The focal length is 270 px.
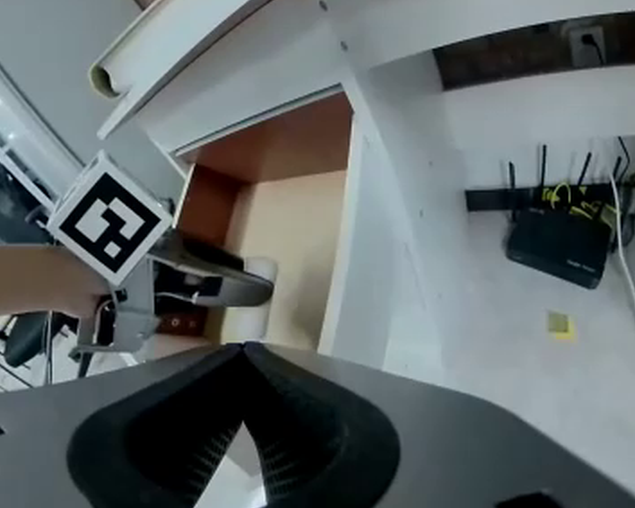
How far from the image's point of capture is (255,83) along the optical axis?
20.6 centimetres

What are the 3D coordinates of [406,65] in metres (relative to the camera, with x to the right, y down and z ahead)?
(0.123, -0.229, 0.297)

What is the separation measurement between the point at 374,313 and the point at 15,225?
1584mm

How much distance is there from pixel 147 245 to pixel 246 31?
0.18m

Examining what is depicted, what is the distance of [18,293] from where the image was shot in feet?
0.44

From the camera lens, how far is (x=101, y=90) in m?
0.18

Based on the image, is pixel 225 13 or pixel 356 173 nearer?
pixel 225 13

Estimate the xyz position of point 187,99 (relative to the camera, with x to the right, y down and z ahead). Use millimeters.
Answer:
(-139, -171, 245)

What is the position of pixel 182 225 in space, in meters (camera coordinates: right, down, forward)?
(-0.204, -0.040, 0.376)

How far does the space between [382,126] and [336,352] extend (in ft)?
0.60

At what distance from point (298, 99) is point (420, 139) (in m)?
0.18

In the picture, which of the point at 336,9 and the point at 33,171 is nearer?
the point at 336,9

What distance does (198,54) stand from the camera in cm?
18.8

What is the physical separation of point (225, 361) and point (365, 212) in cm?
16.1

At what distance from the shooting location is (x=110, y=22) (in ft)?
1.54

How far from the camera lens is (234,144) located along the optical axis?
0.31 metres

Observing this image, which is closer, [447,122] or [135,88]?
[135,88]

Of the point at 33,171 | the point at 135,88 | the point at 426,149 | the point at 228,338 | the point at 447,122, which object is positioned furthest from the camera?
the point at 33,171

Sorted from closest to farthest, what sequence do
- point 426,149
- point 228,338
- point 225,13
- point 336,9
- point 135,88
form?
point 225,13, point 336,9, point 135,88, point 426,149, point 228,338

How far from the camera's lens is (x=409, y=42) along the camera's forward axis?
5.94 inches

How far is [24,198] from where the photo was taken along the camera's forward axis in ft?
2.48

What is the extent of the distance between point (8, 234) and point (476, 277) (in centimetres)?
190.1

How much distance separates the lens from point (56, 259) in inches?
5.98
